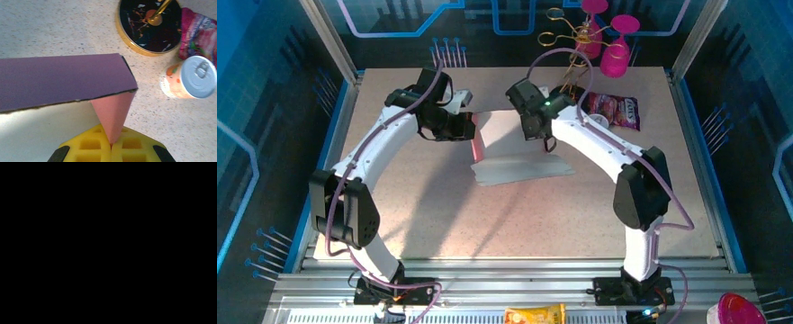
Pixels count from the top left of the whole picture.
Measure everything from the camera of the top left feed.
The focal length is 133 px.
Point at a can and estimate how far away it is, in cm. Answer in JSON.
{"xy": [189, 78], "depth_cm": 22.1}
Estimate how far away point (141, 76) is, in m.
0.270
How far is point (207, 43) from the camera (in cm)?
27.8
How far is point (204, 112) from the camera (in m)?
0.291
